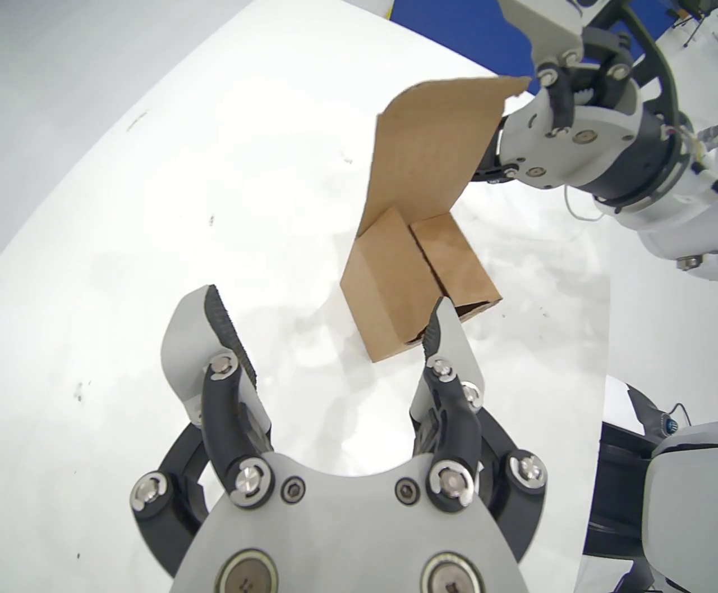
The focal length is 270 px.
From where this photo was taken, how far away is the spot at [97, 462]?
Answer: The camera is 180 millimetres from the spot at [97, 462].
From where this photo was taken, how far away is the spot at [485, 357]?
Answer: The camera is 263 millimetres from the spot at [485, 357].
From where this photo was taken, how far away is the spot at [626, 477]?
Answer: The camera is 548 millimetres from the spot at [626, 477].
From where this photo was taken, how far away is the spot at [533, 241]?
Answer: The camera is 319 millimetres from the spot at [533, 241].
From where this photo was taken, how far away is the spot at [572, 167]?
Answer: The camera is 163 millimetres from the spot at [572, 167].
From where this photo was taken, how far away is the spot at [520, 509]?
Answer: The camera is 66 millimetres from the spot at [520, 509].
